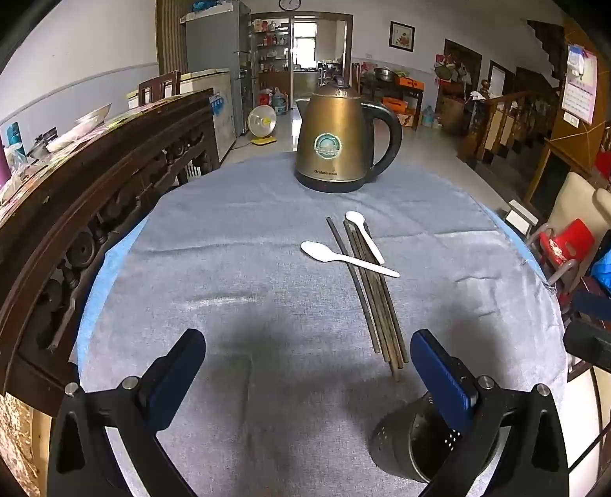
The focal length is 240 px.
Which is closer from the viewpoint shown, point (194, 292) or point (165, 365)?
point (165, 365)

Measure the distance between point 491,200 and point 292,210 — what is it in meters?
2.382

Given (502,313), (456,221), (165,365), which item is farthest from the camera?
(456,221)

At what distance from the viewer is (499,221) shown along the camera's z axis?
1.544 ft

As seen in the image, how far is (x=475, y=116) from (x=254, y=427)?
3.624 meters

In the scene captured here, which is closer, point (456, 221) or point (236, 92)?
point (456, 221)

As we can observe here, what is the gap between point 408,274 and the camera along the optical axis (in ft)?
1.118

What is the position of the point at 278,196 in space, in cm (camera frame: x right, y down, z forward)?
(-5.6, -10.8, 48.7)

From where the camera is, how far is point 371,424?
0.627ft

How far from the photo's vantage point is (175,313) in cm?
27.7

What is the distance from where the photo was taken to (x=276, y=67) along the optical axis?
3453mm

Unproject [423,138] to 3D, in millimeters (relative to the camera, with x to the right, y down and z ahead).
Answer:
(1788, -1710, 3099)

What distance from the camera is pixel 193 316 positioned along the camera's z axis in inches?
10.94

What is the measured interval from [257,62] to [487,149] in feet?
11.810

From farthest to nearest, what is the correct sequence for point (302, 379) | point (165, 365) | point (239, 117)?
point (239, 117), point (302, 379), point (165, 365)

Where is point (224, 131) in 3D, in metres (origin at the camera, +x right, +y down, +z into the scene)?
(-0.702, -1.021, 1.840)

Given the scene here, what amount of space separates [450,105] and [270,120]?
334.0 centimetres

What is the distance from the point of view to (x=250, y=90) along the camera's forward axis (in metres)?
2.656

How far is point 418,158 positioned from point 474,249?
7.968ft

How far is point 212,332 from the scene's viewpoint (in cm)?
26.5

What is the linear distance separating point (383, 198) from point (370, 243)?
6.37 inches

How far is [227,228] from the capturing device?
407 mm
